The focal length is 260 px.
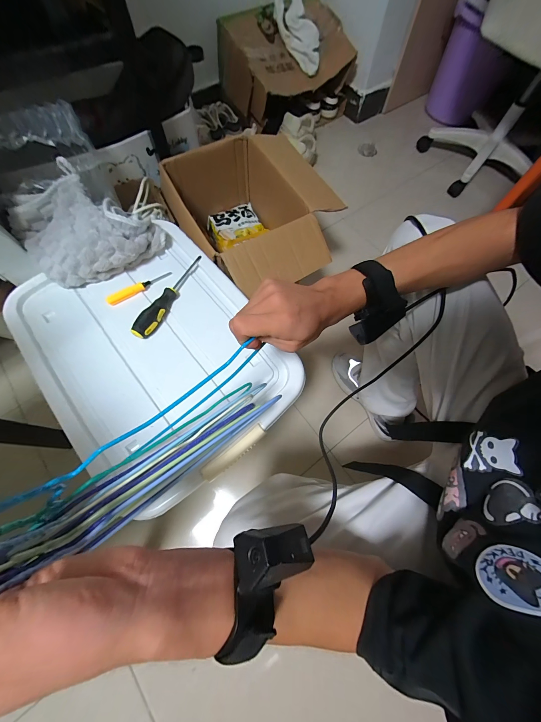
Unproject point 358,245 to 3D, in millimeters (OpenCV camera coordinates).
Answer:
(343, -441, 991)

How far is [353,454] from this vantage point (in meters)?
0.697

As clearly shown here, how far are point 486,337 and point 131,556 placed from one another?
0.479 m

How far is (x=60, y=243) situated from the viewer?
1.593 feet

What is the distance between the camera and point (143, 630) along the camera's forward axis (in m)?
0.148

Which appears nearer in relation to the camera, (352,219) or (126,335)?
(126,335)

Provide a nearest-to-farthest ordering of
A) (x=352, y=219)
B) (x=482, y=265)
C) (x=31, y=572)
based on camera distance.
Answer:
(x=31, y=572) < (x=482, y=265) < (x=352, y=219)

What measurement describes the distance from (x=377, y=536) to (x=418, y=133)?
62.99 inches

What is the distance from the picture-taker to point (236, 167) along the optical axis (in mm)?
733

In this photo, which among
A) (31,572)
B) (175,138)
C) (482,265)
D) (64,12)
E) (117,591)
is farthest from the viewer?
(175,138)

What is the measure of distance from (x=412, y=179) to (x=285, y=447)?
1249 mm

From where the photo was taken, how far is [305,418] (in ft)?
2.393

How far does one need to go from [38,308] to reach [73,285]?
7.6 cm

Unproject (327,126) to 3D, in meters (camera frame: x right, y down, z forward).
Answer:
(0.282, -1.132, 1.247)

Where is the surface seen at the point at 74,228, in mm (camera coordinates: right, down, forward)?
(-355, -245, 493)

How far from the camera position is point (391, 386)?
56.5cm

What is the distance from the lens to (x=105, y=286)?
0.527 metres

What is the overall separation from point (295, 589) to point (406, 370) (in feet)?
1.413

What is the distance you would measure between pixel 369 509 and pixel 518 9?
1168 mm

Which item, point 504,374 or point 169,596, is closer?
point 169,596

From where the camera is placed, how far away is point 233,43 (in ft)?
3.341

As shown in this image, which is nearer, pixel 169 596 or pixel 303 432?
pixel 169 596

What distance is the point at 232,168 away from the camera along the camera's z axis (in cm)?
72.6
